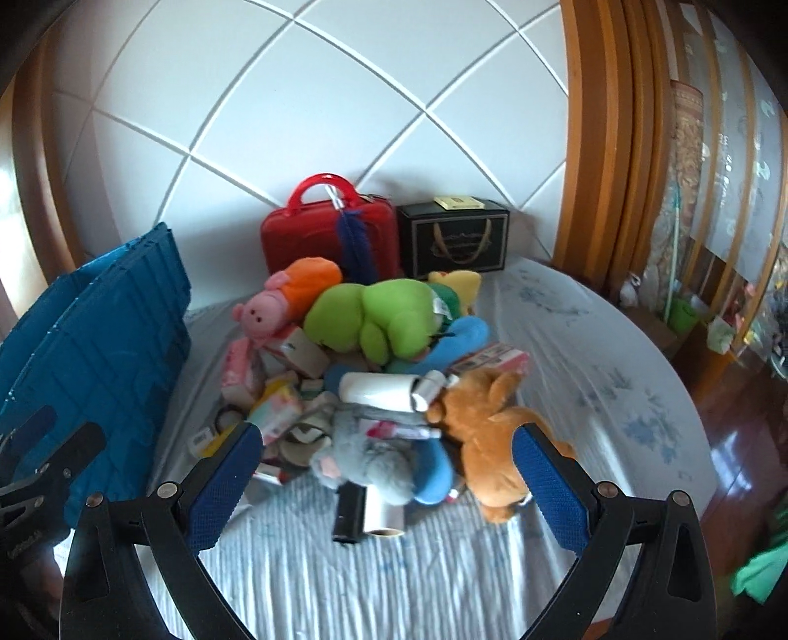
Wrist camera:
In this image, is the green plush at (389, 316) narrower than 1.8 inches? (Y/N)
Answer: N.
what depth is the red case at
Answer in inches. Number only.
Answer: 22.6
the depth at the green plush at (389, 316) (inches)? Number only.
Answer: 16.7
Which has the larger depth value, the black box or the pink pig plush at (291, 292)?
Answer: black box
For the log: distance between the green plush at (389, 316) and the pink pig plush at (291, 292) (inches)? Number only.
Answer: 6.5
